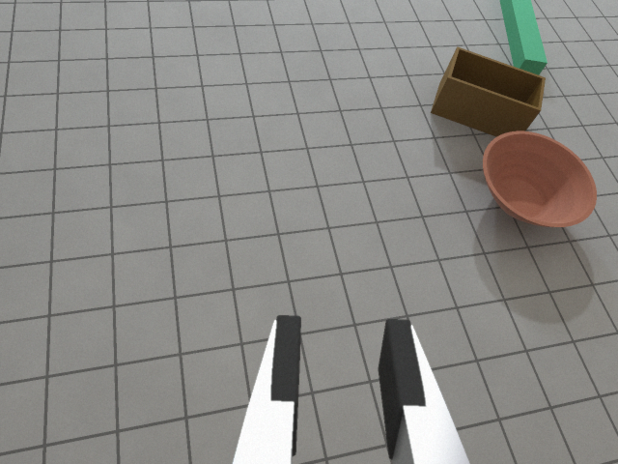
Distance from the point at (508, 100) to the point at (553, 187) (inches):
3 in
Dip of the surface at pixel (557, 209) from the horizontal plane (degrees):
49°
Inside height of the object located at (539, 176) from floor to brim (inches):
1 in
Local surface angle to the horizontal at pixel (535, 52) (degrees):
0°
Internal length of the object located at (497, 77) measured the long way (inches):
3 in
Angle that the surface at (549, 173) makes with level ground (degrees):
50°
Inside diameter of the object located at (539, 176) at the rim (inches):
3 in
